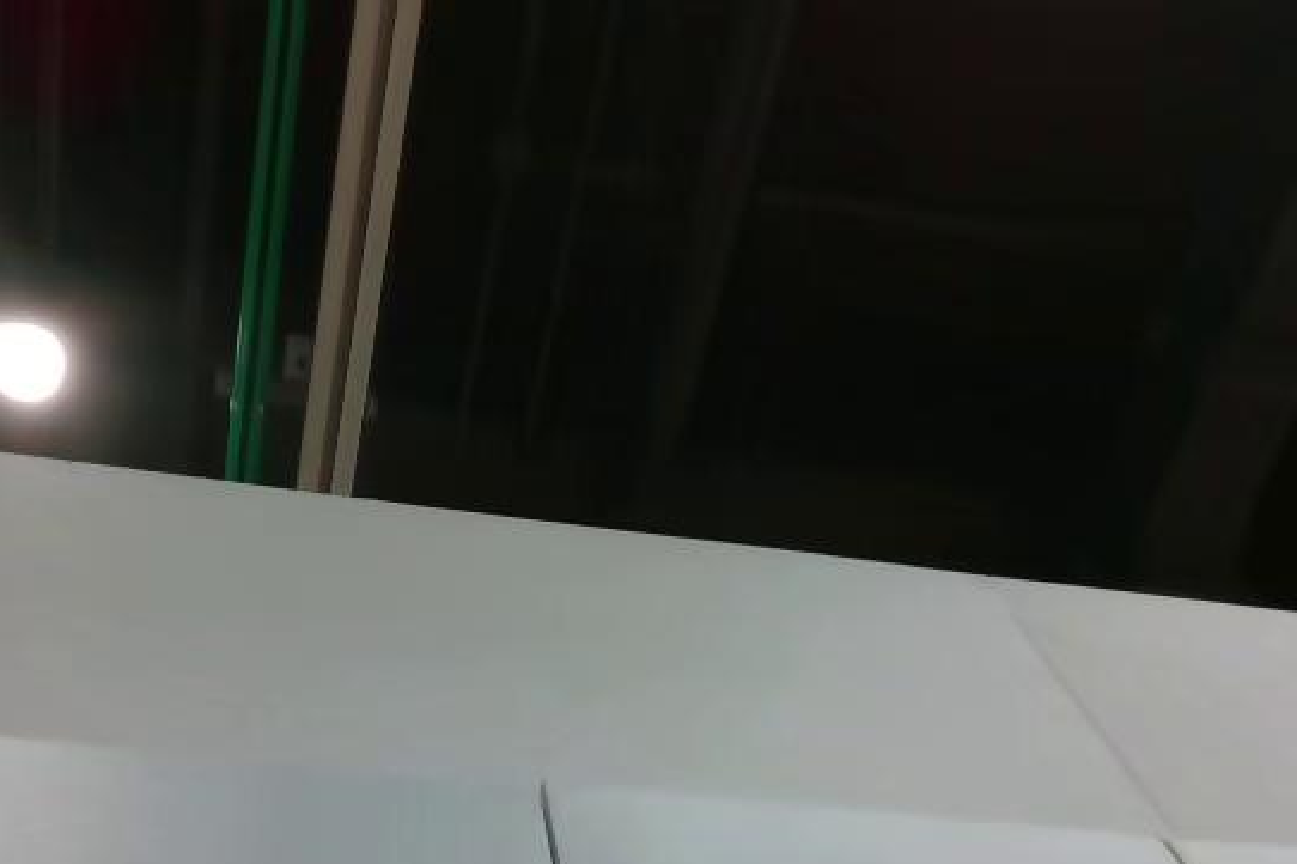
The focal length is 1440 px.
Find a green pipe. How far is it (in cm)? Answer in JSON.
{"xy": [257, 240], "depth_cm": 224.5}
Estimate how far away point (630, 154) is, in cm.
224.3
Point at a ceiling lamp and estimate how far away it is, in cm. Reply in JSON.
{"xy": [20, 360], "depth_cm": 231.7}
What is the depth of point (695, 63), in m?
2.187
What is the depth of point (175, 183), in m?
2.189
